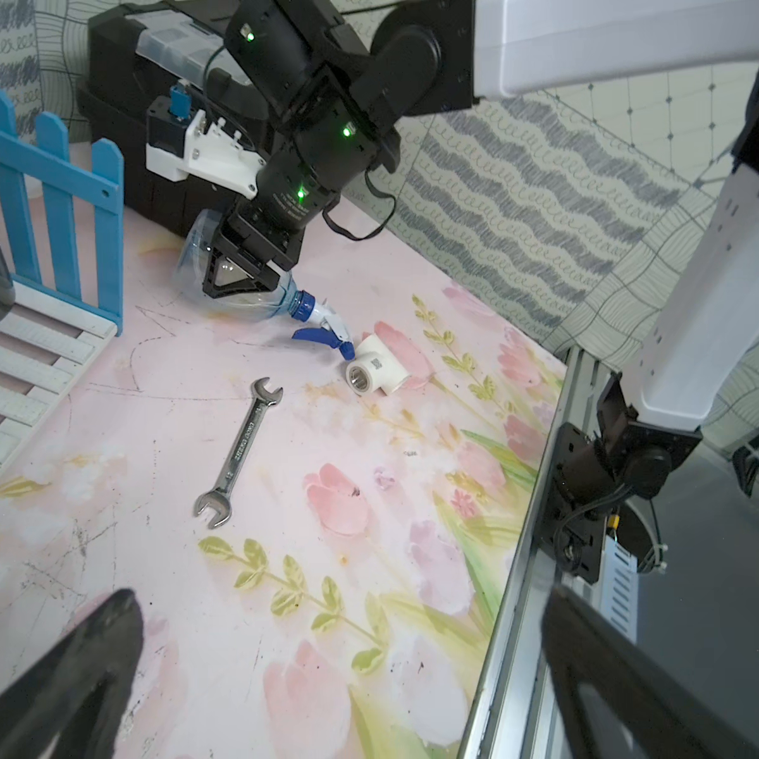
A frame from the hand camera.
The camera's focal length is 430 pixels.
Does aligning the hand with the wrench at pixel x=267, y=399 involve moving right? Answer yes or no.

No.

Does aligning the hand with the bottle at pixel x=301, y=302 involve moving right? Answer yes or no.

No.

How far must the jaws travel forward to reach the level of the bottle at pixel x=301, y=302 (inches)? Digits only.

14.7

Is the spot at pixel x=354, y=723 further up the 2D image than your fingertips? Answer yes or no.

No.

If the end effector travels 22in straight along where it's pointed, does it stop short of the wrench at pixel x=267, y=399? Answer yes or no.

No.

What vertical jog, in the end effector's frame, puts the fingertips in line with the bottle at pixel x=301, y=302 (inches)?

2.2 down

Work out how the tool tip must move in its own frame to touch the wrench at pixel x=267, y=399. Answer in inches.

2.8 to the left, 4.9 down, 11.7 forward

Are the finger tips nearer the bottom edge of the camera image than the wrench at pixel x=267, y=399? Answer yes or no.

Yes.

